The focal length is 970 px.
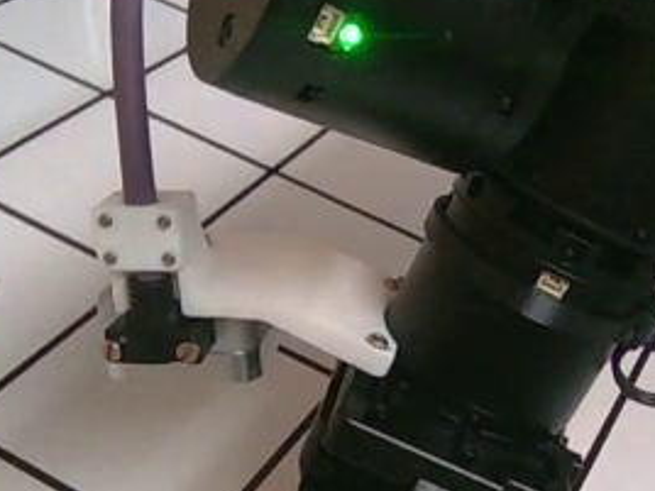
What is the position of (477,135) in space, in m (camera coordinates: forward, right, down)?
(0.194, 0.030, -0.022)

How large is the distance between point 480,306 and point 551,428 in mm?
41

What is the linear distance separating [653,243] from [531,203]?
0.029 m

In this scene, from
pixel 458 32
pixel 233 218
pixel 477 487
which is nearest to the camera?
pixel 458 32

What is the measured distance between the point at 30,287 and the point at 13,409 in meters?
0.065

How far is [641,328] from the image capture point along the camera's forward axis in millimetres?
222

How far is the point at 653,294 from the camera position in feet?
0.728

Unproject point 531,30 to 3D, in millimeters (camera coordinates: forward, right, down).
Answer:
(183, 38, -40)

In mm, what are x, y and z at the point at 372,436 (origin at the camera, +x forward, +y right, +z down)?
(217, 10, 43)

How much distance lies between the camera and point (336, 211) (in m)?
0.469

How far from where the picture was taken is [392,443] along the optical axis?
0.217 m

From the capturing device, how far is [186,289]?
0.780 ft

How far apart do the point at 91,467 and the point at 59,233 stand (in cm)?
12.9

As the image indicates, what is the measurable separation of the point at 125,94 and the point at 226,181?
9.80 inches

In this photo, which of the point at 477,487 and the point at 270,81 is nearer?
the point at 270,81

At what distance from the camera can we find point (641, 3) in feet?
0.585

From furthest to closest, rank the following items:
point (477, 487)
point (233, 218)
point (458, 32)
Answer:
point (233, 218) > point (477, 487) > point (458, 32)

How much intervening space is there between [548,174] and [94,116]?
0.346 meters

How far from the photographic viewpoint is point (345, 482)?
0.773ft

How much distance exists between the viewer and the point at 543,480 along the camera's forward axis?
0.222 metres

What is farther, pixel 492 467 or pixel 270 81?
pixel 492 467

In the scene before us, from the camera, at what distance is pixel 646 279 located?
0.707 ft

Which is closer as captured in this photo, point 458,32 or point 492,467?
point 458,32
